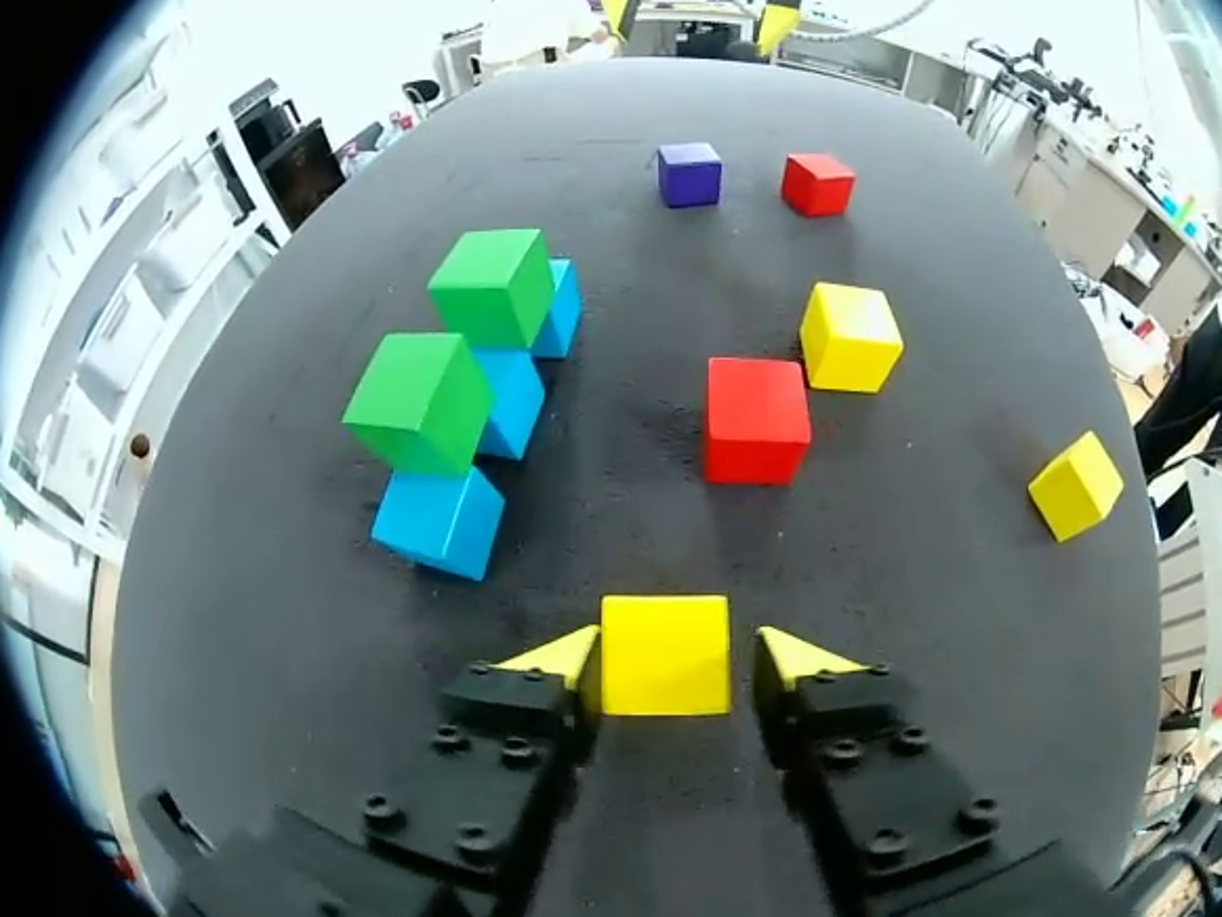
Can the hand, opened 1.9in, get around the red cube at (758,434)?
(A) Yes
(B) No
(A) Yes

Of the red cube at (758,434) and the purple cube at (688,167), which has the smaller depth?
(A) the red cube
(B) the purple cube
(A) the red cube

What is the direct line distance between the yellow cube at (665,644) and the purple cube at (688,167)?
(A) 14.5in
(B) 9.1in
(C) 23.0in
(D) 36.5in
(B) 9.1in

